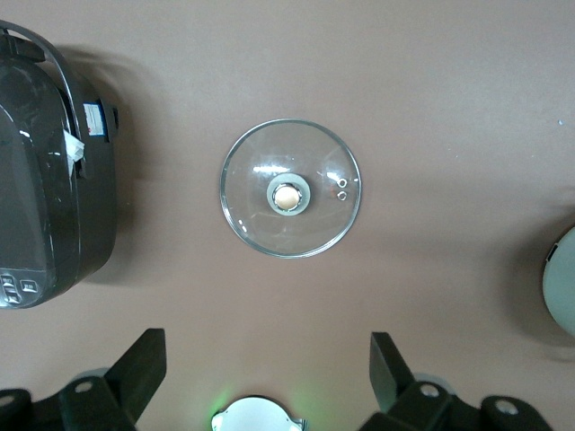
how should the end effector move to reach the lid, relative to itself
Answer in centimetres. Digits only. Positive means right and down and forward.
=> (0.9, -7.7, 37.9)
how should the end effector move to reach the big black rice cooker, relative to itself
Answer in centimetres. Digits only. Count right and down and forward as positive.
=> (-29.5, -6.4, 27.2)
